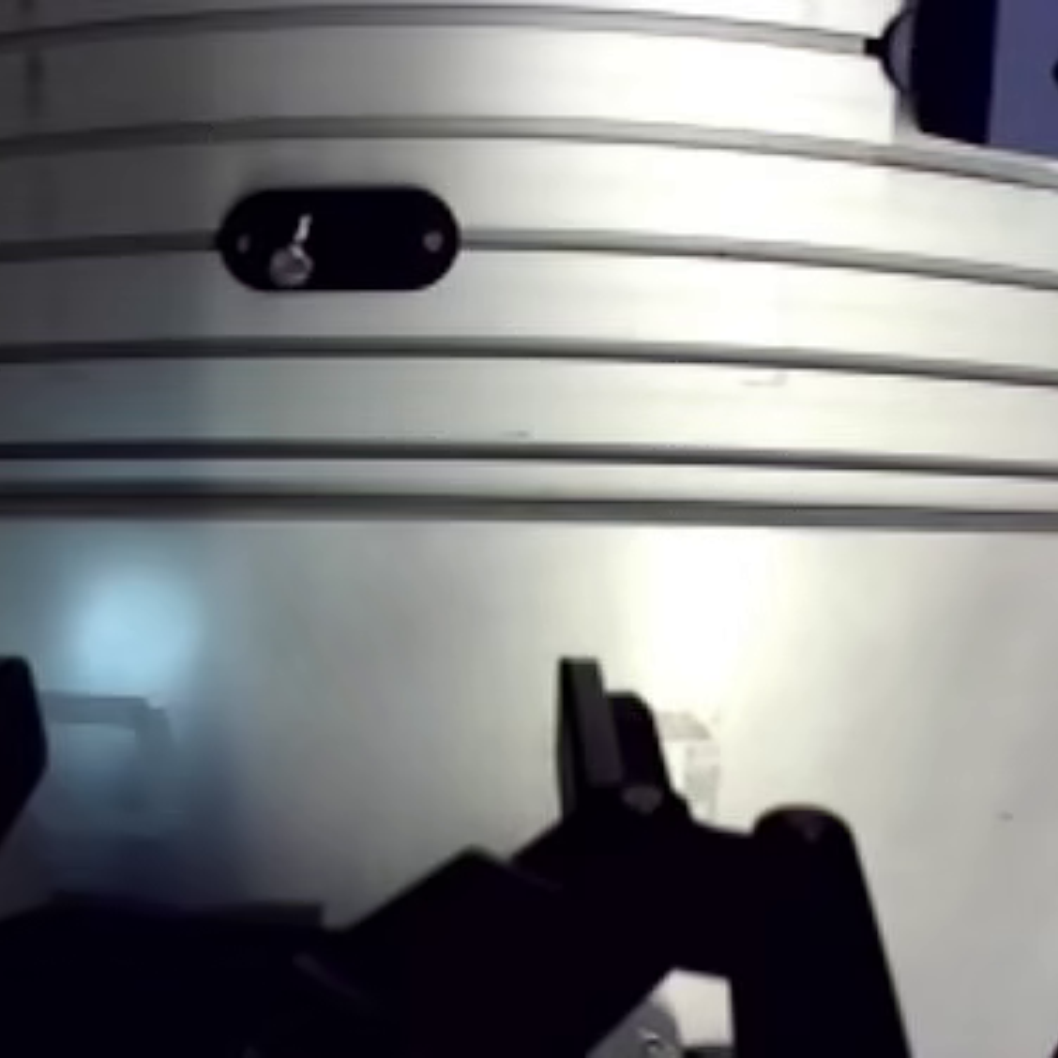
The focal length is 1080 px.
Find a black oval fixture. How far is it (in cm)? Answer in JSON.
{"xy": [308, 237], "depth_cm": 44.0}
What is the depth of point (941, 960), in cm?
65.6
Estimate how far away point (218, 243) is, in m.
0.448
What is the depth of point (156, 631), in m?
0.528
